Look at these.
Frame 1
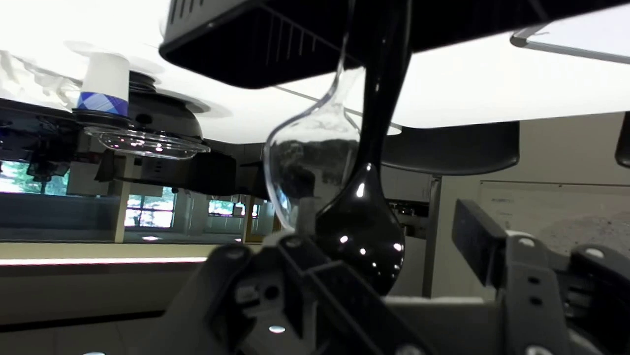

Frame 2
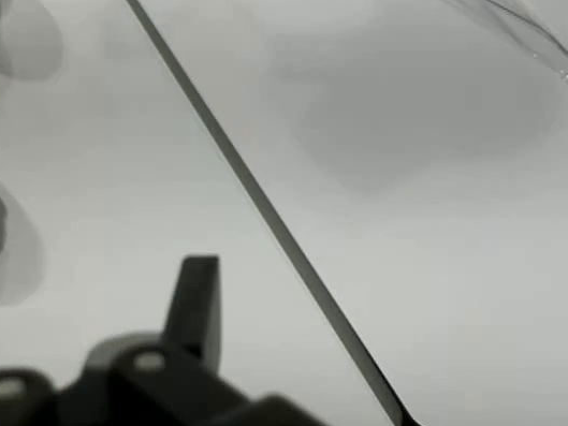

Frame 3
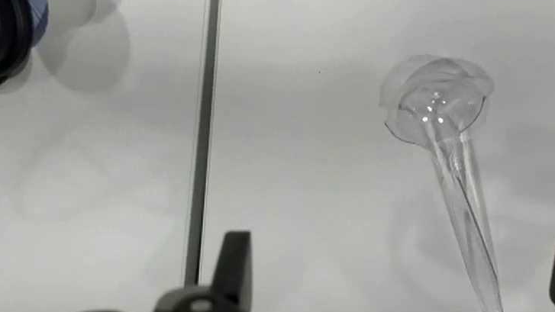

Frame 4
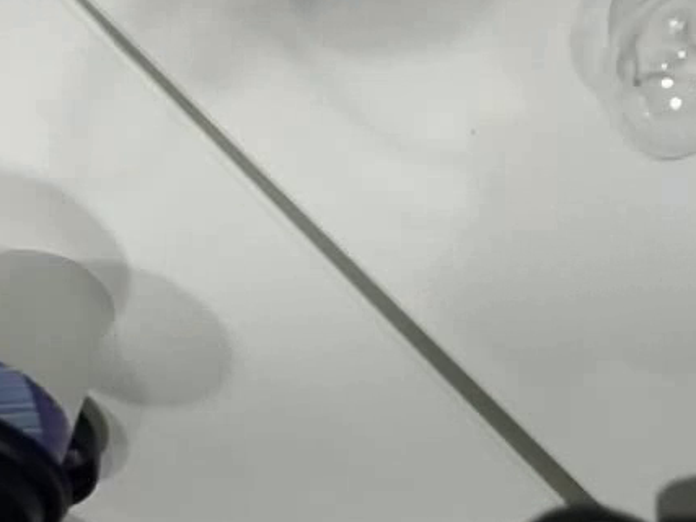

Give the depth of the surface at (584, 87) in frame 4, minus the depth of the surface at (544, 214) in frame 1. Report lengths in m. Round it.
-1.3 metres
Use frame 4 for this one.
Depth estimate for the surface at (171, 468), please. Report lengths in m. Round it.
0.6 metres
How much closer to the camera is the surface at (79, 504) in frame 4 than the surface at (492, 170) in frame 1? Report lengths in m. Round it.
0.3 metres
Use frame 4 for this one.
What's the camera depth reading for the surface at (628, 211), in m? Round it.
0.4 metres
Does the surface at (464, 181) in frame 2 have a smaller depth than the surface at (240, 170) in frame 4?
no
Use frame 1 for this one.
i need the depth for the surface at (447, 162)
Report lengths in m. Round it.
1.0 metres
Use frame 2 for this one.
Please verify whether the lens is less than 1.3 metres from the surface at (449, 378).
yes
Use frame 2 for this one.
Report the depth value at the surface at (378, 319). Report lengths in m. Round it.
0.7 metres
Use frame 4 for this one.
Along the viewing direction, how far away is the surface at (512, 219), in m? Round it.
0.4 metres
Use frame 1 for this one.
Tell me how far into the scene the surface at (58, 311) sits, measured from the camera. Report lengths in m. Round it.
3.4 metres
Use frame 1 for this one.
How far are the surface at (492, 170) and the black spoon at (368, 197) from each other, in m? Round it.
0.9 metres
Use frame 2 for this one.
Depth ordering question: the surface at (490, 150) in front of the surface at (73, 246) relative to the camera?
yes
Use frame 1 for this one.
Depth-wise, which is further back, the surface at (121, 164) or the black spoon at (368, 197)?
the surface at (121, 164)
